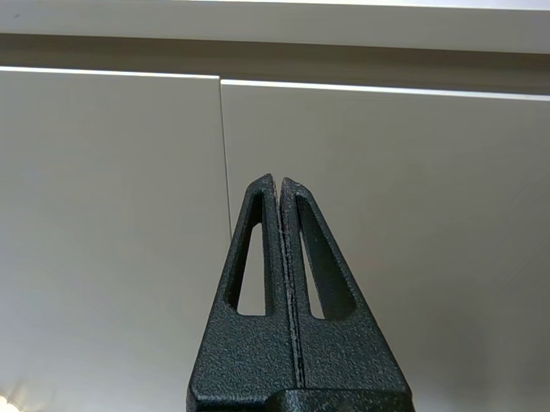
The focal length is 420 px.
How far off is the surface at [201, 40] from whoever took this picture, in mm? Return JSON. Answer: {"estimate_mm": 262}
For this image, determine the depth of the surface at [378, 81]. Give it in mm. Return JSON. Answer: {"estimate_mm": 270}
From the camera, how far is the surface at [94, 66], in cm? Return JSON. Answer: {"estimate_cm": 27.2}
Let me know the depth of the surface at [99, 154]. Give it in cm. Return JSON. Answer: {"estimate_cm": 31.4}
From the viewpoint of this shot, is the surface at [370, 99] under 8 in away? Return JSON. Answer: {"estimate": false}
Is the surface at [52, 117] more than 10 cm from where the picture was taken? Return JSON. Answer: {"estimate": true}
